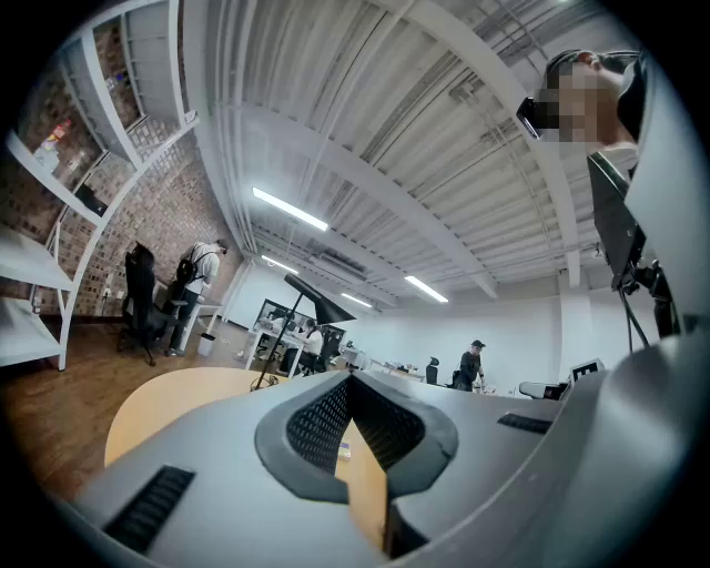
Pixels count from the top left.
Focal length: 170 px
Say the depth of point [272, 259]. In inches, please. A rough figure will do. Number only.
185
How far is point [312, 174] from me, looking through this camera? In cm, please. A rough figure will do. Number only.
169
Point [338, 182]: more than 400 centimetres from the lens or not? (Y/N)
N
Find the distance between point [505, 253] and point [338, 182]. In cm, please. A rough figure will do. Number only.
279
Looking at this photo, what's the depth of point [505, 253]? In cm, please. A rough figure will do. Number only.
213
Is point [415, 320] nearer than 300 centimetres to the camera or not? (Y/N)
N
